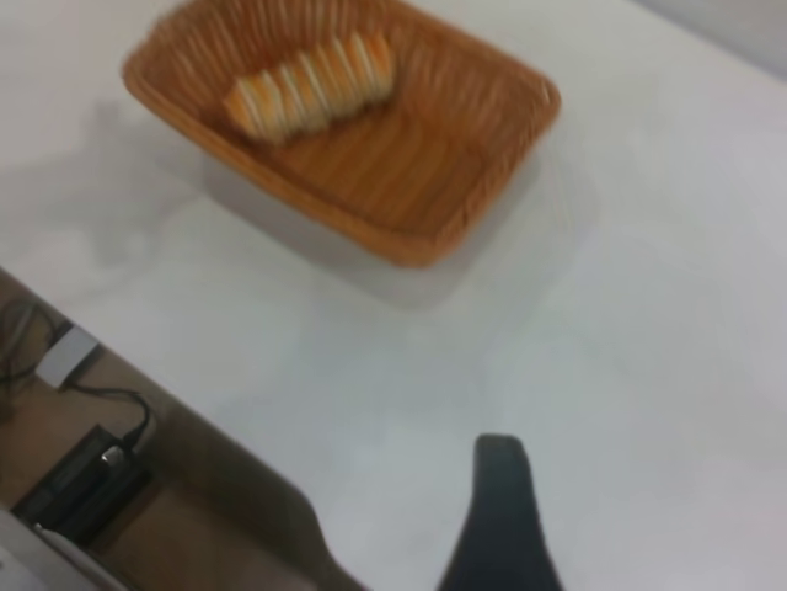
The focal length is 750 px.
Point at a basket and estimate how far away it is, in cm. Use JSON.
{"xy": [402, 175], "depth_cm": 62.1}
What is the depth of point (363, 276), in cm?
59.2
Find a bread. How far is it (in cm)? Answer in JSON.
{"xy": [328, 83], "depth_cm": 59.6}
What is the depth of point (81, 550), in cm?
99.7
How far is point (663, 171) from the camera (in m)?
0.65
